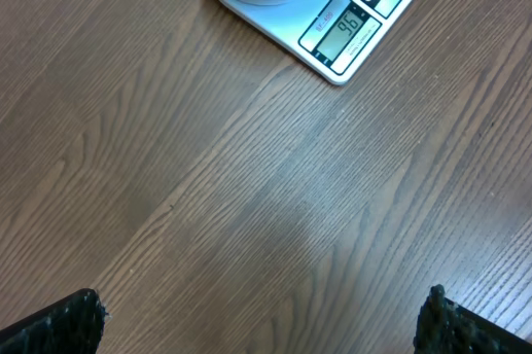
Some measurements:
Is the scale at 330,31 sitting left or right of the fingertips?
Right.
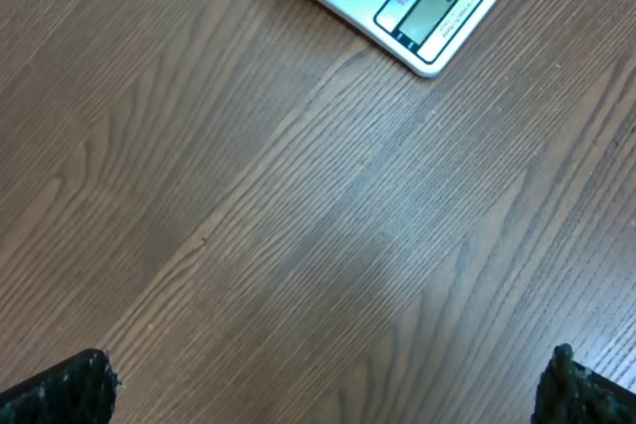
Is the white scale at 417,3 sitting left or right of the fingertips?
Right.
